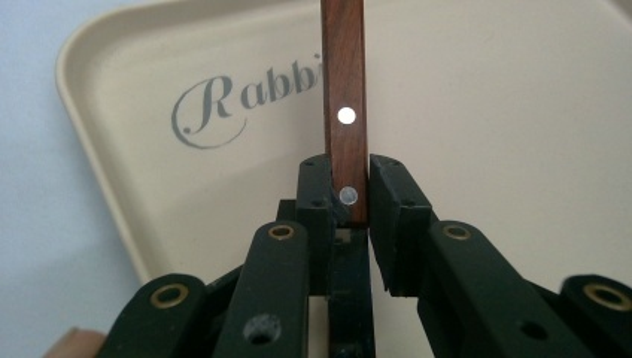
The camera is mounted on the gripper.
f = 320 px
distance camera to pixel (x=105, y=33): 127 mm.
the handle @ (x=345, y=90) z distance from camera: 100 mm.
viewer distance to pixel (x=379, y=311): 121 mm.
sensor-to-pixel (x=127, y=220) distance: 101 mm.
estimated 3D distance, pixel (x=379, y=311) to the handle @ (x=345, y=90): 81 mm.
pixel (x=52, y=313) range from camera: 96 mm.
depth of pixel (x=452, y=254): 66 mm.
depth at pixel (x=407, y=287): 81 mm.
